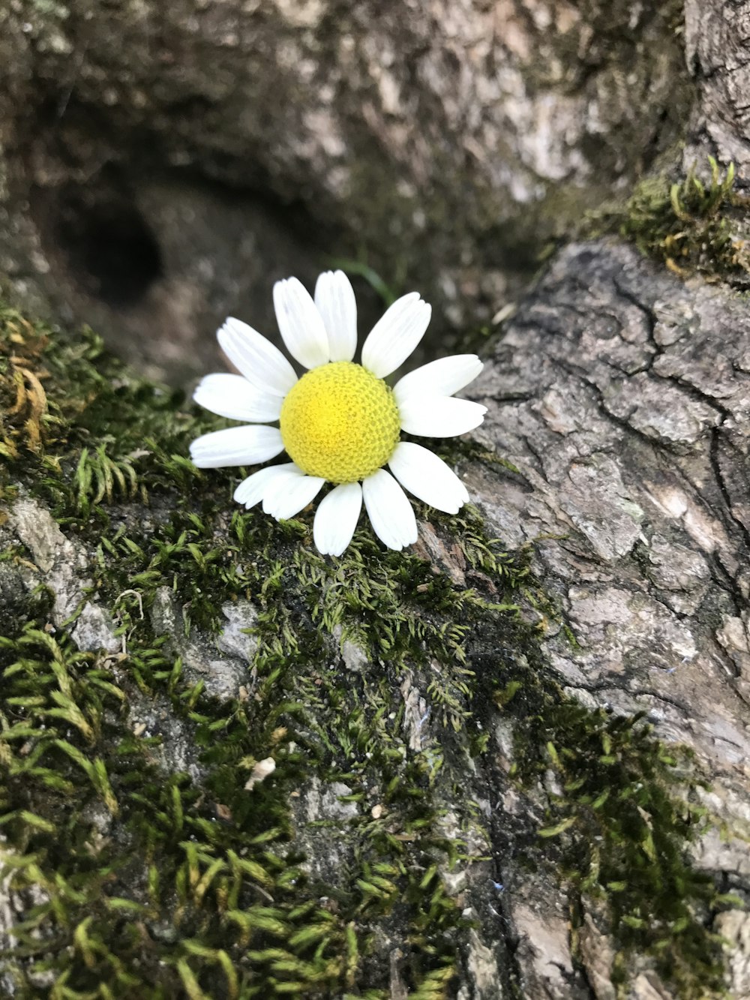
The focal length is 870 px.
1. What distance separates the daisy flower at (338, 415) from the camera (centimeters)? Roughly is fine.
7 cm.
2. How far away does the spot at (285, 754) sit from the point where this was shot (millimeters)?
59 mm.
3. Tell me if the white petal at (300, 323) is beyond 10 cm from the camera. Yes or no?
No.
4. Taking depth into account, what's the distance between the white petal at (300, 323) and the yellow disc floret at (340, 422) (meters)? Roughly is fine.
0.01 m.
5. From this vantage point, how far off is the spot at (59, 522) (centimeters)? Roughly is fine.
6 cm.
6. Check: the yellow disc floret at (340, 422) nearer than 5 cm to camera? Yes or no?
No.
